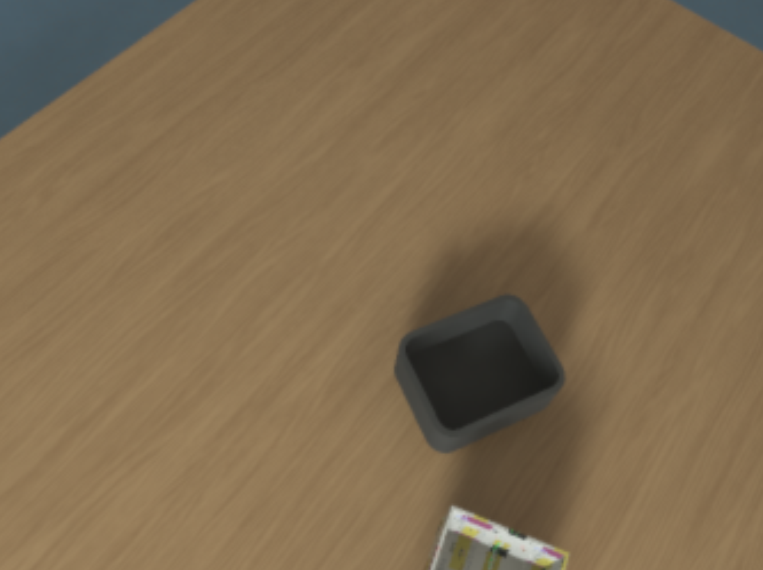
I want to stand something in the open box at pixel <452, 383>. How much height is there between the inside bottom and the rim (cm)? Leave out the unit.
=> 4
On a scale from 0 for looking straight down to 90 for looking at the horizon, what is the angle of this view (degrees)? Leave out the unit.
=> 27
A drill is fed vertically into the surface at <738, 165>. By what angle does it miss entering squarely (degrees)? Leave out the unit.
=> 0
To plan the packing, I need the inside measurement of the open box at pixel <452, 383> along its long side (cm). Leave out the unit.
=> 11
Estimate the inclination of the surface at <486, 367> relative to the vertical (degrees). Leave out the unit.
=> 90
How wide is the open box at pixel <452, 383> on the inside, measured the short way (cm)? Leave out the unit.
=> 8
